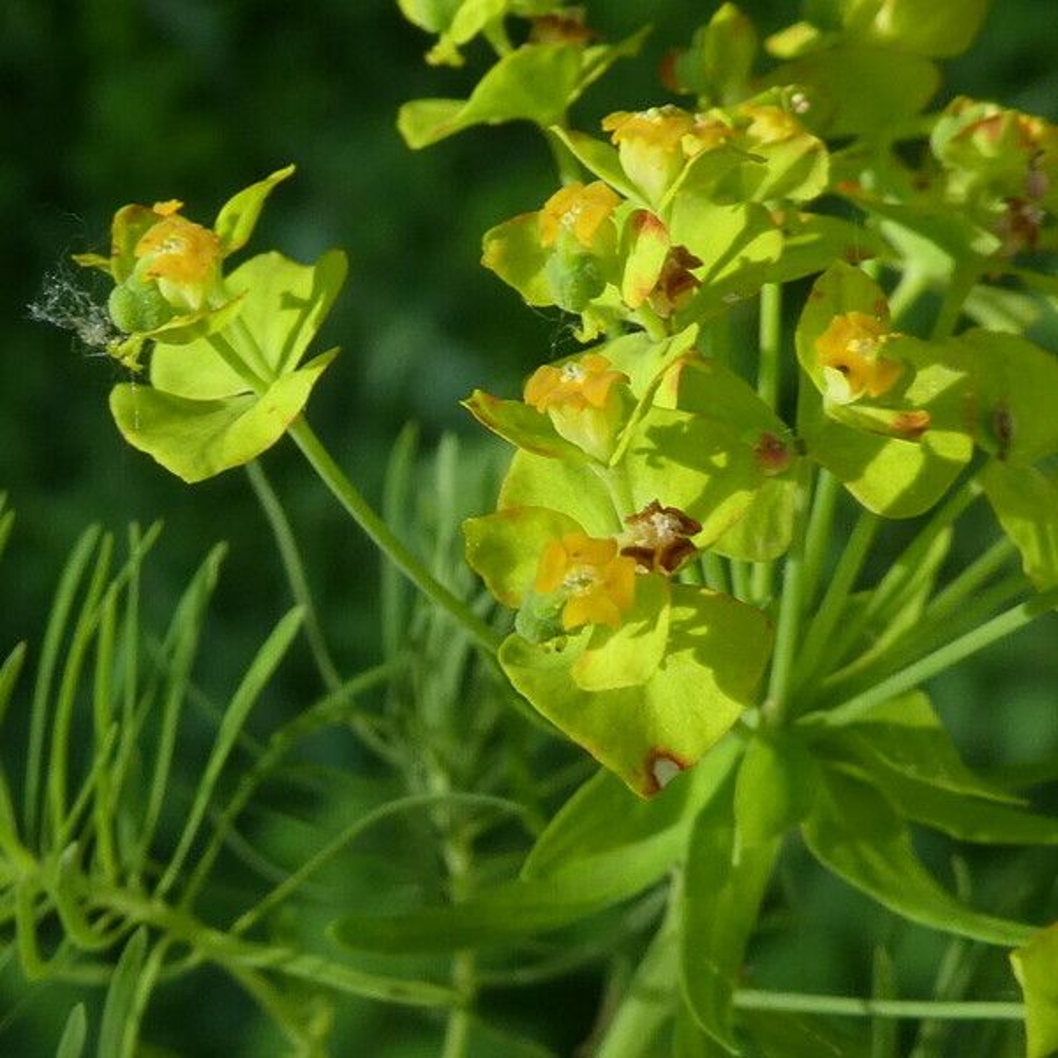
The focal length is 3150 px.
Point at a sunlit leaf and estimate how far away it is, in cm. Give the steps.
Position in the image: (663, 702)
Opposite edges: (547, 716), (766, 656)
Size in the image = sqrt((766 - 547)^2 + (716 - 656)^2) = 227 px
Real size ≈ 1.0 cm
Distance = focal length * real size / size in the image = 3150 * 1.0 / 227 = 13.9 cm
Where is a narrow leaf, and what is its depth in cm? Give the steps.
Position in the image: (891, 863)
Opposite edges: (817, 801), (1013, 946)
Size in the image = sqrt((1013 - 817)^2 + (946 - 801)^2) = 244 px
Real size ≈ 1.2 cm
Distance = focal length * real size / size in the image = 3150 * 1.2 / 244 = 15.5 cm
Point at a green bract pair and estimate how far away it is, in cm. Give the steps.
Position in the image: (210, 332)
Opposite edges: (210, 476), (221, 208)
Size in the image = sqrt((221 - 210)^2 + (476 - 208)^2) = 268 px
Real size ≈ 1.3 cm
Distance = focal length * real size / size in the image = 3150 * 1.3 / 268 = 15.3 cm
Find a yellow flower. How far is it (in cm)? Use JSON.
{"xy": [667, 129], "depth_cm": 14.6}
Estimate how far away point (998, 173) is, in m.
0.16
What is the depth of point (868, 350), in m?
0.14
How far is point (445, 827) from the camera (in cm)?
18.9
